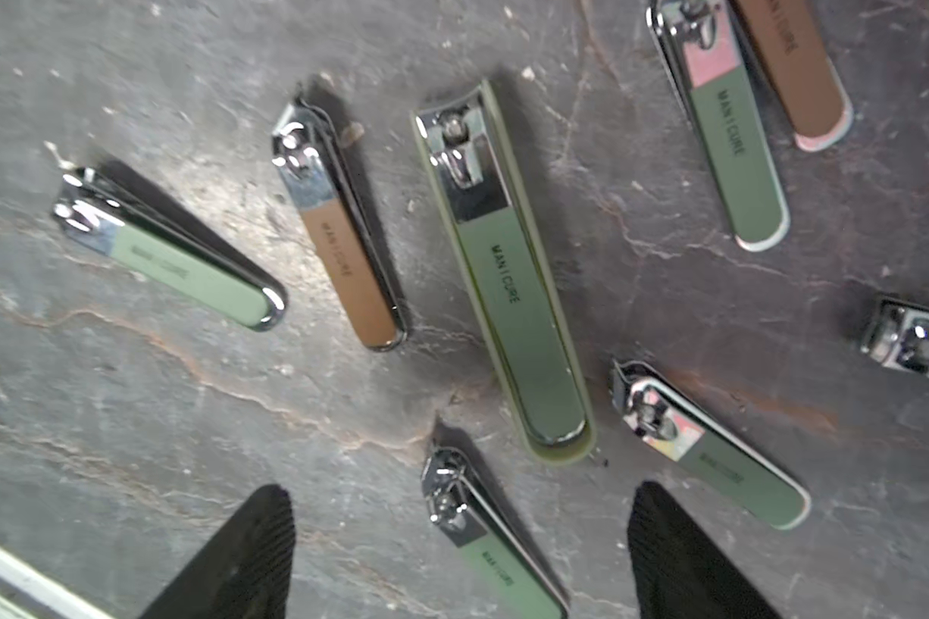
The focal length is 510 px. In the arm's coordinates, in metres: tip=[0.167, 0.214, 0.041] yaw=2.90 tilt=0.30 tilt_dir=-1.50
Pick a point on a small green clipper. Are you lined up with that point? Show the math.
Small green clipper: at (489, 541)
Where the gripper would land: (479, 424)
Offset right in the picture ≈ 0.004 m
Offset up in the picture ≈ -0.024 m
Picture right, in the arm's axes = (cos(yaw), sin(yaw)) = (cos(2.90), sin(2.90)) = (-0.971, 0.239)
Picture up, in the arm's axes = (-sin(yaw), cos(yaw)) = (-0.239, -0.971)
Move = offset right × picture right + offset up × picture up = 0.004 × (-0.971, 0.239) + (-0.024) × (-0.239, -0.971) = (0.002, 0.024) m
New position = tip + move = (0.167, 0.214) + (0.002, 0.024) = (0.169, 0.238) m
Length of the move = √(0.002² + 0.024²) = 0.024 m
Lined up (within 0.02 m)? 0.024 ≥ 0.02, so no
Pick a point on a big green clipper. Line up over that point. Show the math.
Big green clipper: at (507, 275)
Where the gripper would land: (479, 424)
Offset right in the picture ≈ 0.006 m
Offset up in the picture ≈ 0.041 m
Picture right, in the arm's axes = (cos(yaw), sin(yaw)) = (cos(2.90), sin(2.90)) = (-0.971, 0.239)
Picture up, in the arm's axes = (-sin(yaw), cos(yaw)) = (-0.239, -0.971)
Move = offset right × picture right + offset up × picture up = 0.006 × (-0.971, 0.239) + 0.041 × (-0.239, -0.971) = (-0.016, -0.038) m
New position = tip + move = (0.167, 0.214) + (-0.016, -0.038) = (0.151, 0.176) m
Length of the move = √((-0.016)² + (-0.038)²) = 0.041 m
Lined up before moving (within 0.02 m)? 0.041 ≥ 0.02, so no
